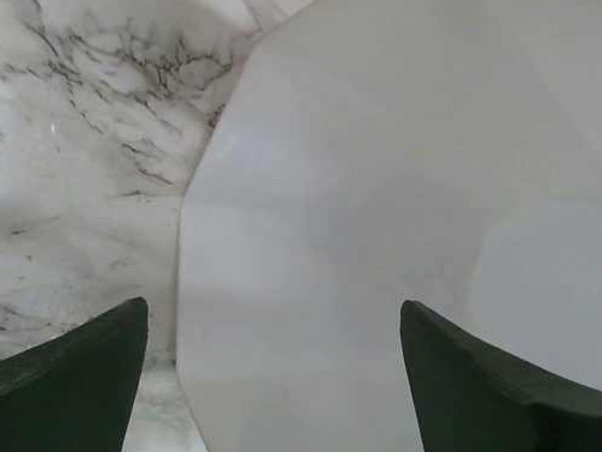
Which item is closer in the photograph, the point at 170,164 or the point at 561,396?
the point at 561,396

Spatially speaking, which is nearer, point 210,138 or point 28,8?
point 28,8

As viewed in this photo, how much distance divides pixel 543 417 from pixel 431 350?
52 millimetres

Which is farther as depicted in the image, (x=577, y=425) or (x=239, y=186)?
(x=239, y=186)

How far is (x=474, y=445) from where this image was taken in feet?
0.286

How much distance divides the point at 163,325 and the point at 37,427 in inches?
6.44

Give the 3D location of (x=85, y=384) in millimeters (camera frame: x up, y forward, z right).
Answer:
(-35, 101, -48)

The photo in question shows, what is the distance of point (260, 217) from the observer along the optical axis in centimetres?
27.2

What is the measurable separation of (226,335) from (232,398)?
0.040 metres

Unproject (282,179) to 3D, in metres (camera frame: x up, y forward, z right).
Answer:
(0.027, 0.275, -0.011)

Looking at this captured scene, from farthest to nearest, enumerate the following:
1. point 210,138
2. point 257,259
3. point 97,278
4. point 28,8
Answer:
point 257,259 > point 210,138 > point 97,278 > point 28,8

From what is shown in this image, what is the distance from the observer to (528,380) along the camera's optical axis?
0.083 m

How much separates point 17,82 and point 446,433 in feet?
0.655

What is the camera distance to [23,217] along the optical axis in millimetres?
196

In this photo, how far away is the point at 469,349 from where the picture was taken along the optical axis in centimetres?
9.9

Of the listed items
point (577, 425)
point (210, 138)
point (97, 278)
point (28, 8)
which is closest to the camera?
point (577, 425)

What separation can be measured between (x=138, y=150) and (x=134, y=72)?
0.115ft

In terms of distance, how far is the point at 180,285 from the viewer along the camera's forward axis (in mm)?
246

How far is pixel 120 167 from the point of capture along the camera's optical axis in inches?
8.62

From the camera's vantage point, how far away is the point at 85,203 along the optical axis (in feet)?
0.692

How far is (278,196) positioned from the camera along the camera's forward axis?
27.6 cm

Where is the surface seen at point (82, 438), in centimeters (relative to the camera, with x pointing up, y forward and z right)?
(-4.6, 9.9, -4.8)

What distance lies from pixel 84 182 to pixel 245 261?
0.317ft
